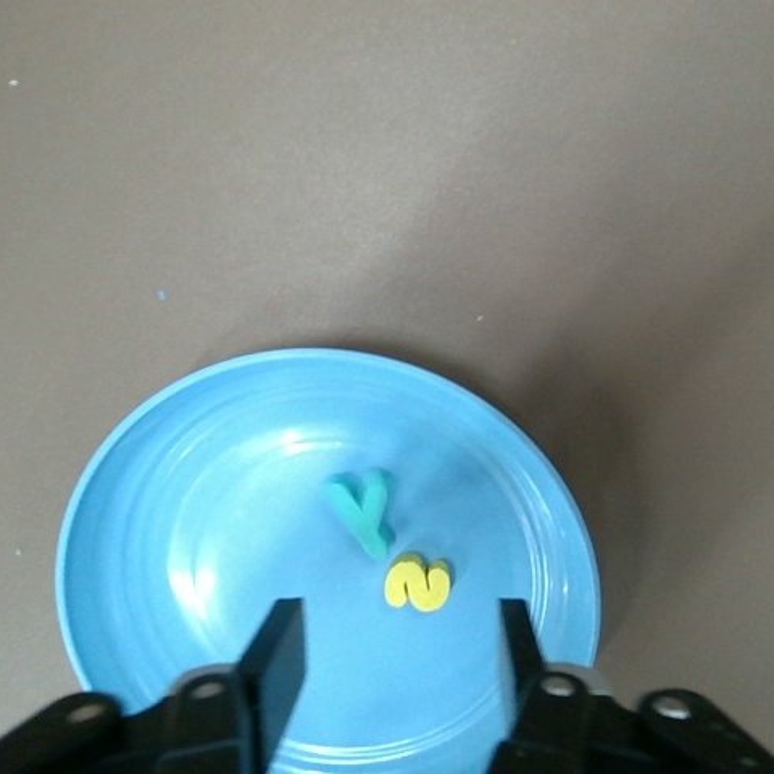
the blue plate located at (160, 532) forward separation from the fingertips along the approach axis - 3 in.
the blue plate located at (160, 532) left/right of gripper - Left.
